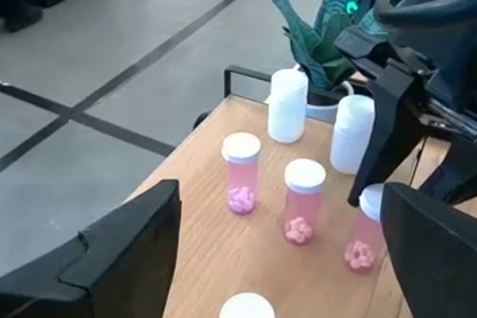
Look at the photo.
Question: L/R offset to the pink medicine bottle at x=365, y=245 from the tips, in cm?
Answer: Right: 6.9 centimetres

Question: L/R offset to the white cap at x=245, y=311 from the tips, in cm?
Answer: Left: 1.3 centimetres

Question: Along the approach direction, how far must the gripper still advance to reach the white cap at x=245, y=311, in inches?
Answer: 2.7 inches

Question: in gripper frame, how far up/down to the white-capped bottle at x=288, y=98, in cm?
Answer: Down: 4.9 centimetres

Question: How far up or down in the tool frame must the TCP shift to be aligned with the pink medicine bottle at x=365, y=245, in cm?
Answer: Down: 12.4 centimetres

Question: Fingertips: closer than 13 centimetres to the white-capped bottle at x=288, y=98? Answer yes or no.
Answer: No

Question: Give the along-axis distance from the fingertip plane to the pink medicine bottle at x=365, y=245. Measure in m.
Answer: 0.159 metres

